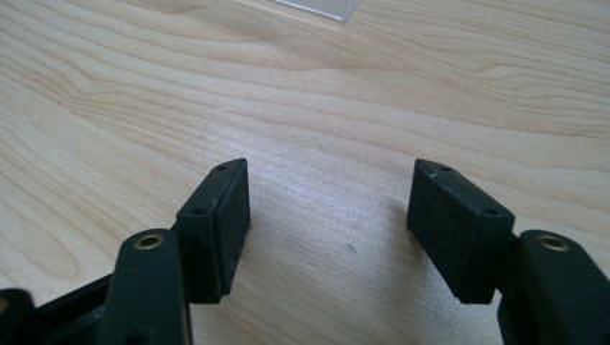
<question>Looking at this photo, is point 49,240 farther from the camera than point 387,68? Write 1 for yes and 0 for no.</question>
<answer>0</answer>
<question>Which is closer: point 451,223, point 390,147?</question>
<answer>point 451,223</answer>
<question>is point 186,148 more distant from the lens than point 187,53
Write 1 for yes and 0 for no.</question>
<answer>0</answer>
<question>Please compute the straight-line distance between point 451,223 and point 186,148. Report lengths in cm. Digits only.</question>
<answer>9.9</answer>
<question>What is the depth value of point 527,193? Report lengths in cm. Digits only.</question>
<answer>11.9</answer>
